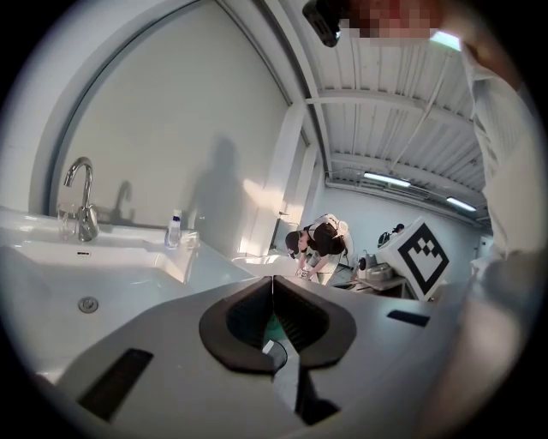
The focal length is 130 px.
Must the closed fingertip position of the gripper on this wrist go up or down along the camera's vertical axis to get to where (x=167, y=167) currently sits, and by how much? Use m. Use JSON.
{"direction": "up", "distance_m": 0.305}

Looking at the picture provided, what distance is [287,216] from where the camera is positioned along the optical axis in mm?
2153

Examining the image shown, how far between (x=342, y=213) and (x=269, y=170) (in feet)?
9.568

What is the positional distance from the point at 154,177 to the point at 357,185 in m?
4.102

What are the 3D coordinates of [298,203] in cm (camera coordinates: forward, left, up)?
(214.6, -43.5, 22.6)

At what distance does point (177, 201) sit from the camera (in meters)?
0.625

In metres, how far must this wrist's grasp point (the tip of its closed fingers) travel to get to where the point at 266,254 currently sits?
1.385

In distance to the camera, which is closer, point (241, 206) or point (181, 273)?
point (181, 273)

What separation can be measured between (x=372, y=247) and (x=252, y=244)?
134.71 inches

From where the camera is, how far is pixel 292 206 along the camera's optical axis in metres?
2.159

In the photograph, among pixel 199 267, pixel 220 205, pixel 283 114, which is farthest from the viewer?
pixel 283 114

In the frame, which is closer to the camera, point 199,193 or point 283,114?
point 199,193

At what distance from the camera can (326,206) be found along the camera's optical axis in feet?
11.830

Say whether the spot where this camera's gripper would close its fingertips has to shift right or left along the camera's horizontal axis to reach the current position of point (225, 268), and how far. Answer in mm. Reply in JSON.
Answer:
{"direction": "left", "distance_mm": 178}

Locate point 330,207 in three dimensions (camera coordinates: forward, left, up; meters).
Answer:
(3.557, -1.666, 0.263)

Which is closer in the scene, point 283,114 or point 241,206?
point 241,206

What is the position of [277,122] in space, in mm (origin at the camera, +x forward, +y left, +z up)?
(1255, -58, 1062)

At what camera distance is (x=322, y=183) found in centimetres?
324.1

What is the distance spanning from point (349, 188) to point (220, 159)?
140.06 inches

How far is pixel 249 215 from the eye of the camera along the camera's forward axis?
125.2cm

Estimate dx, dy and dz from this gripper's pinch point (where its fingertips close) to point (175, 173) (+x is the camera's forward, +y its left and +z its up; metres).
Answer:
(0.467, 0.524, 0.285)

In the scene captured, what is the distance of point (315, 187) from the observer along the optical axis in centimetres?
278.9

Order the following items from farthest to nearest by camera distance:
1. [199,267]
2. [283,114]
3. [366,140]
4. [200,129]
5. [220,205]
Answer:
1. [366,140]
2. [283,114]
3. [220,205]
4. [200,129]
5. [199,267]

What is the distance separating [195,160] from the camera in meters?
0.656

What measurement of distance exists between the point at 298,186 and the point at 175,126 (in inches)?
75.22

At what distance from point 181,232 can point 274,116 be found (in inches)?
54.75

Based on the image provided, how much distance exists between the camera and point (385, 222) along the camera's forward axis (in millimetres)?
2872
